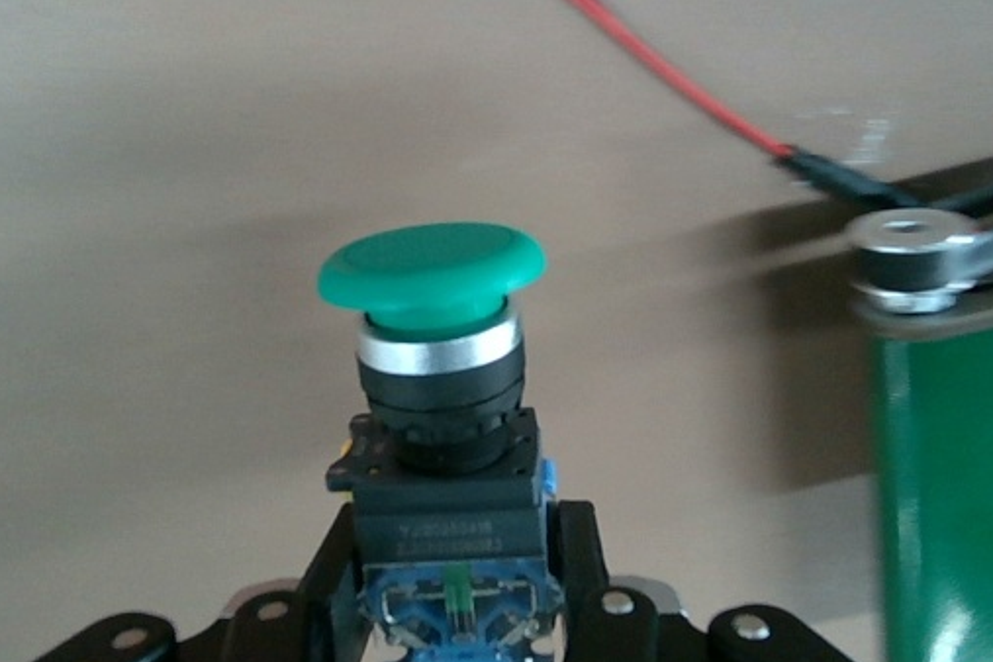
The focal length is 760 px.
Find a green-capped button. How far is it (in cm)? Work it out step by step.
Location: (433, 279)
Endpoints: (320, 291), (542, 271)
Span in the image = √((542 − 320)² + (291 − 271)²) = 223 px
True span ≈ 3.7 cm
Distance from the camera = focal length × true span ÷ span in the image = 760 × 3.7 ÷ 223 = 12.6 cm
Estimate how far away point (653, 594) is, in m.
0.140
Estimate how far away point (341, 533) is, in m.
0.145
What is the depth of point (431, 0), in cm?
22.3
